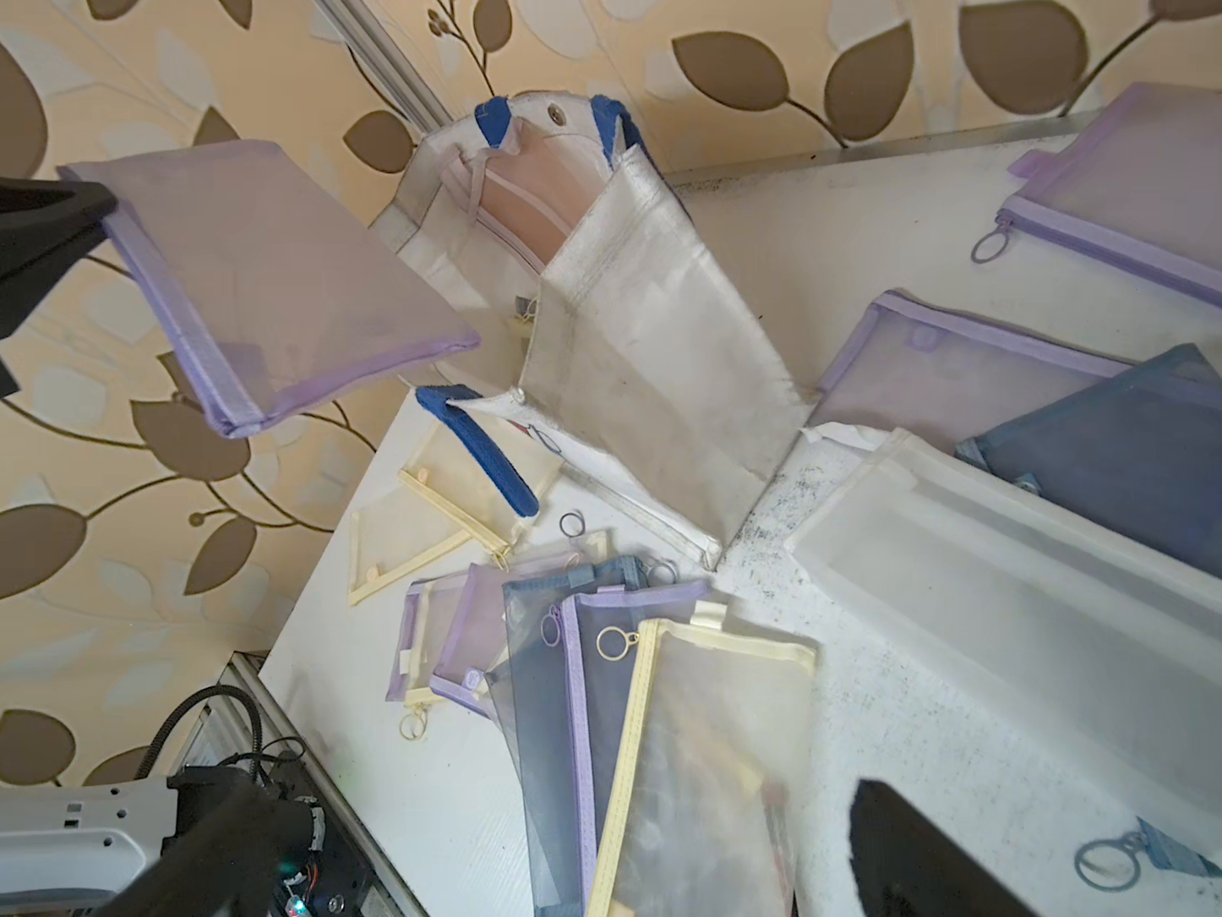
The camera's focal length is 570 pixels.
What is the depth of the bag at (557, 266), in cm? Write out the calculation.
Actual size: about 36.9 cm
Opposite edges: (406, 169), (801, 423)
Apparent size = sqrt((801 - 406)^2 + (423 - 169)^2) = 470 px
Distance from the camera = focal length * actual size / apparent size = 570 * 36.9 / 470 = 44.8 cm
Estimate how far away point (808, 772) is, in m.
0.35
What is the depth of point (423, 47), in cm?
66.5
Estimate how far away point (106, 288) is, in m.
0.62
